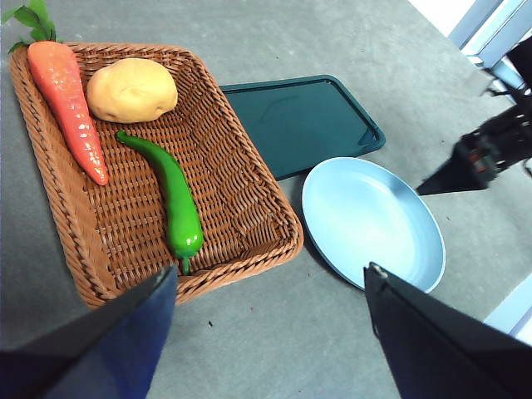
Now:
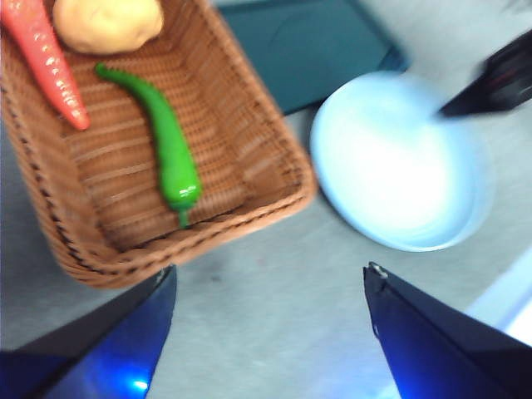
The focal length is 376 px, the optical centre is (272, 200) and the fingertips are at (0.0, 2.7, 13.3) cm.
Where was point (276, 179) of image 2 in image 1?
[270, 233]
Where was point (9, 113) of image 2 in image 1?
[48, 168]
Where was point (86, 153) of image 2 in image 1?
[105, 205]
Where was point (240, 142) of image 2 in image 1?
[239, 200]
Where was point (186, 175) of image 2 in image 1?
[192, 226]
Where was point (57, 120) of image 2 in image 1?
[82, 176]
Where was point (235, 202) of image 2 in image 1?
[232, 253]
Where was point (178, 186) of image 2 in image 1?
[184, 235]
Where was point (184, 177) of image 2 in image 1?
[190, 227]
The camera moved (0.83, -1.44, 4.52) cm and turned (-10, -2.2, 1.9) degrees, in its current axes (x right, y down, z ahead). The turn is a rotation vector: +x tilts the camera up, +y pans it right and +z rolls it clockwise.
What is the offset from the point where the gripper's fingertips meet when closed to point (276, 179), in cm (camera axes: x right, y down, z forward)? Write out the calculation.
Match in image 1: (270, 233)
Lens distortion: small, but the shift is too small to rely on once the turn is undone
Estimated depth ≈ 32.9 cm
Right of the camera = (x − centre x) × depth ÷ focal length = (276 − 272) × 32.9 ÷ 376 = 0.3 cm
Down from the camera = (y − centre y) × depth ÷ focal length = (179 − 200) × 32.9 ÷ 376 = -1.8 cm
Offset = (right, down, depth) − fingertips = (0.3, -1.8, 32.9) − (0.0, 2.7, 13.3) = (0.3, -4.5, 19.6) cm
Would the fingertips close on that exact spot? no
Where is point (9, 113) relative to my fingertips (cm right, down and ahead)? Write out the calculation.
Match in image 1: (48, 168)
Lens distortion: small
With the camera's turn undone = (48, 168) rotated by (10, 2.2, -1.9) degrees = (59, 109)
Shift in x = 59 − 9 = 50 px
Pixels from centre = 59 − 272 = -213 px
Depth = (focal length × move right − pixels from centre × move ahead) ÷ shift = (376 × 0.83 − (-213) × 4.52) ÷ 50 = (312.08 − (-962.76)) ÷ 50 = 1274.84 ÷ 50 = 25.5 cm
Right of the camera = (x − centre x) × depth ÷ focal length = (9 − 272) × 25.5 ÷ 376 = -17.8 cm
Down from the camera = (y − centre y) × depth ÷ focal length = (113 − 200) × 25.5 ÷ 376 = -5.9 cm
Offset = (right, down, depth) − fingertips = (-17.8, -5.9, 25.5) − (0.0, 2.7, 13.3) = (-17.8, -8.6, 12.2) cm
Would the fingertips close on that exact spot? no
